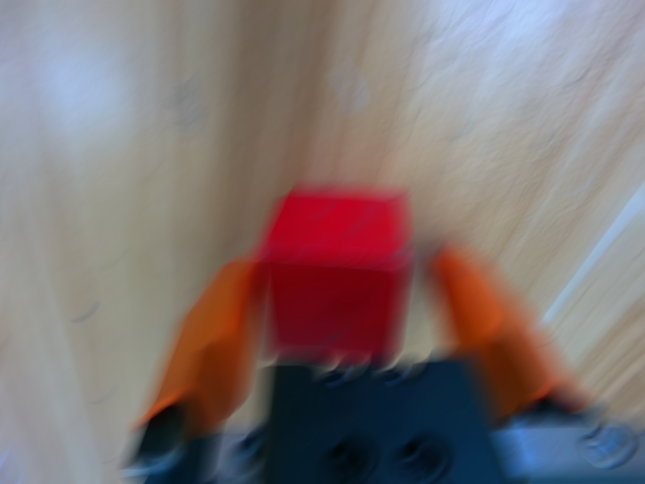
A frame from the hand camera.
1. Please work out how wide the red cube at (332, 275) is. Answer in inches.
1.5
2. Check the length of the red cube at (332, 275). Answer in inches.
2.1
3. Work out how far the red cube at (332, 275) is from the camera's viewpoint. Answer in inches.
4.1
